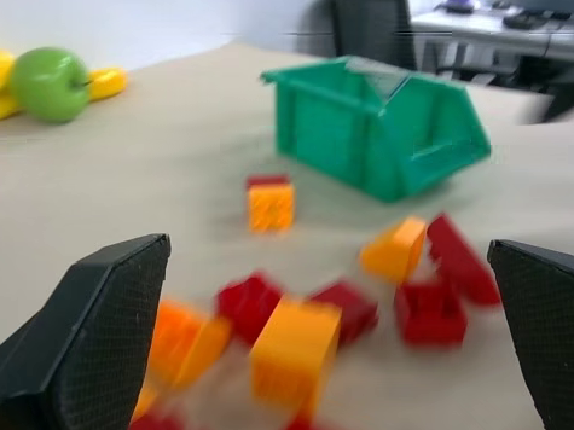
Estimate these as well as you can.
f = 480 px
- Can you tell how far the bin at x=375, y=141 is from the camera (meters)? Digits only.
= 0.380
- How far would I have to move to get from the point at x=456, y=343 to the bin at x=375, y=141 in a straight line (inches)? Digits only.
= 7.3
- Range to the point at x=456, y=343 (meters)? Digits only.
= 0.248
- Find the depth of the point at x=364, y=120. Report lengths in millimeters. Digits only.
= 378
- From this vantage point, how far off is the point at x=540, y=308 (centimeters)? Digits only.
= 8.1
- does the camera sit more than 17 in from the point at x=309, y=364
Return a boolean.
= false
